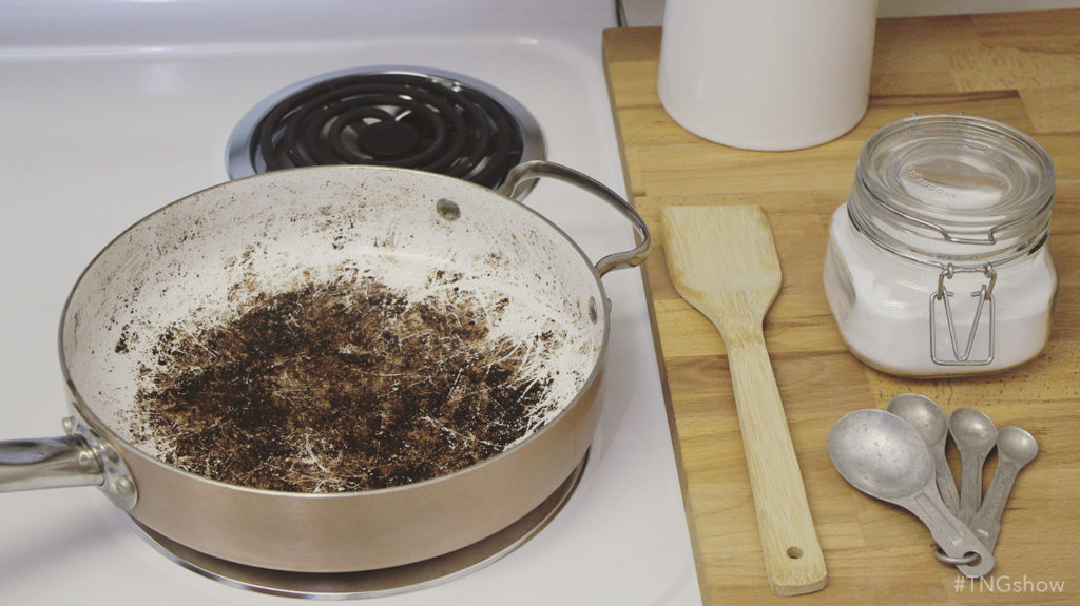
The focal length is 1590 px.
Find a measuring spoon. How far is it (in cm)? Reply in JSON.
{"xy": [902, 479], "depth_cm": 78.8}
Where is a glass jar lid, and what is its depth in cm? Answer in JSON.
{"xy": [952, 190], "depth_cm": 84.9}
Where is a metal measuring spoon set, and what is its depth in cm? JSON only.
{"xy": [928, 475], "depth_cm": 78.6}
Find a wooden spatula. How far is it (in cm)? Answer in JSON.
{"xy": [737, 310], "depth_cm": 89.4}
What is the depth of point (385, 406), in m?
0.835
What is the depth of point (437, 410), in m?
0.833
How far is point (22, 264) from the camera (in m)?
0.936
